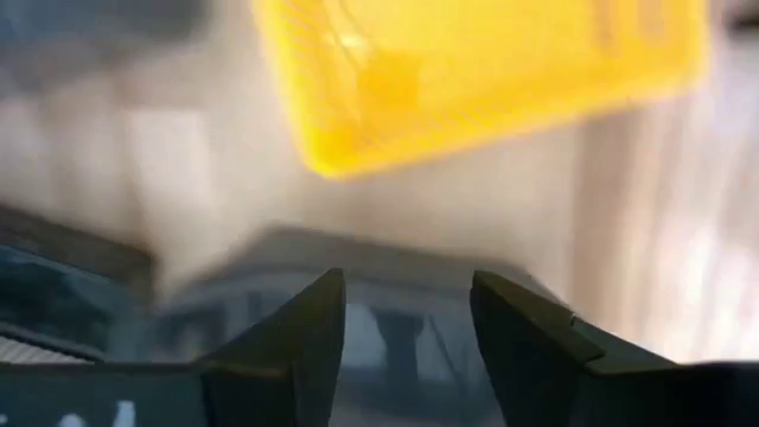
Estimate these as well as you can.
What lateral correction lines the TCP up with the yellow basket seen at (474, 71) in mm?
39 millimetres right, roughly.
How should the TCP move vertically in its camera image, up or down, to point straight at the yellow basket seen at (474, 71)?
I'd say up.
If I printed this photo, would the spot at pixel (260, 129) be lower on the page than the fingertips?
No.
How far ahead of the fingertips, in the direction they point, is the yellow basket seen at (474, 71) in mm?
Still 115 millimetres.
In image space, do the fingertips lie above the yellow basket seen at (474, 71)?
No.
